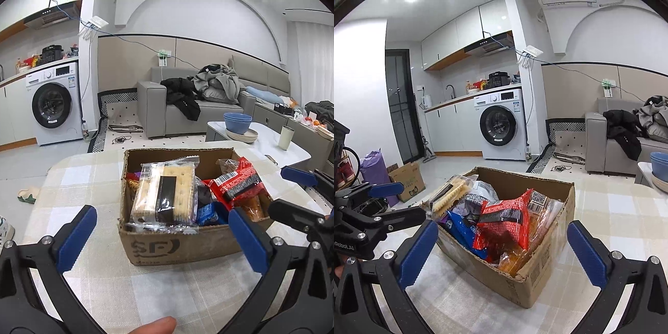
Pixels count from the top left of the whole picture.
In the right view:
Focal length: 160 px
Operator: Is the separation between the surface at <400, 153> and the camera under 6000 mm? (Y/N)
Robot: Y
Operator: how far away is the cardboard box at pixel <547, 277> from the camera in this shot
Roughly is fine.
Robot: 164 mm
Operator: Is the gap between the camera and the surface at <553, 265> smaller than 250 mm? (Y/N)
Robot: Y
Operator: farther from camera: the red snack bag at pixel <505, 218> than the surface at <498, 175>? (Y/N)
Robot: N
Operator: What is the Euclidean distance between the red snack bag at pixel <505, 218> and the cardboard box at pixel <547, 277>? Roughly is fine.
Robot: 113 mm
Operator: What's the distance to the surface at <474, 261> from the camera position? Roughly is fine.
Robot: 142 mm
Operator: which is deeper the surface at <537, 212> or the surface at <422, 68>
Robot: The surface at <422, 68>
